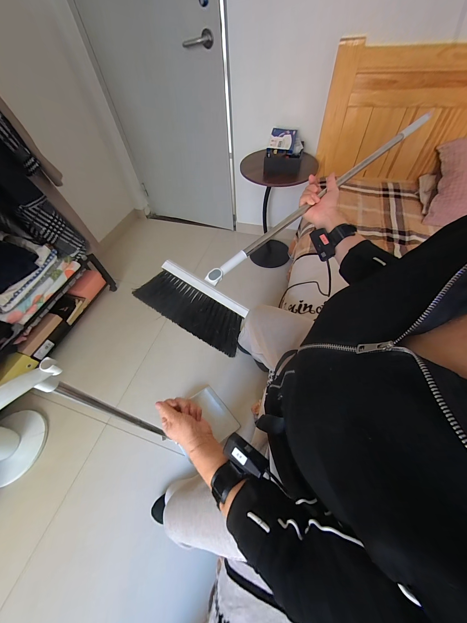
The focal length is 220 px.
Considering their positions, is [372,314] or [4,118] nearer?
[372,314]

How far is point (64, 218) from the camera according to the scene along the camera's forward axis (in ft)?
3.376

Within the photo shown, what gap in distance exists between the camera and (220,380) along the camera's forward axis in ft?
3.663

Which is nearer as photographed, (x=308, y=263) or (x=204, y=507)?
(x=204, y=507)

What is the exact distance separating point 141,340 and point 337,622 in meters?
1.610

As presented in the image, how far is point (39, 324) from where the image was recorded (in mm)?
1086

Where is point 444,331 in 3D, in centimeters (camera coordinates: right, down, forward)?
(17.6, 1.7, 18.1)

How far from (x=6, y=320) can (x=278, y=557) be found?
4.169ft

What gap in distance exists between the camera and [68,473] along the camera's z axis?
1240mm

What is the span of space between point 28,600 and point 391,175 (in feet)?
9.996

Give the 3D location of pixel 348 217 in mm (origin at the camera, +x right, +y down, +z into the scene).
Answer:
(526, -429, 999)

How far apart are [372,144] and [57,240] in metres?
1.609

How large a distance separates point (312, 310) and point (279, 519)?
562mm

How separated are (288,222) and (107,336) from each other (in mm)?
1385

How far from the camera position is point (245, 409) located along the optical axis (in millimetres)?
1054

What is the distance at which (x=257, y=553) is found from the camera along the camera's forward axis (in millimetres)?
261

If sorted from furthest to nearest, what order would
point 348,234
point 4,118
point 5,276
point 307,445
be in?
point 5,276
point 4,118
point 348,234
point 307,445

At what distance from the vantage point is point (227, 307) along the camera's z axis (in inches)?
18.94

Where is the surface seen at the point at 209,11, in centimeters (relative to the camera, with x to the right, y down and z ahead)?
(-10.5, -131.0, 95.2)

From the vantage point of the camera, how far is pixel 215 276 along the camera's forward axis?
49.8 centimetres

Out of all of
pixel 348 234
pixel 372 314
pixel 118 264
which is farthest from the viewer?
pixel 118 264

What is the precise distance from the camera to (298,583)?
0.752 ft
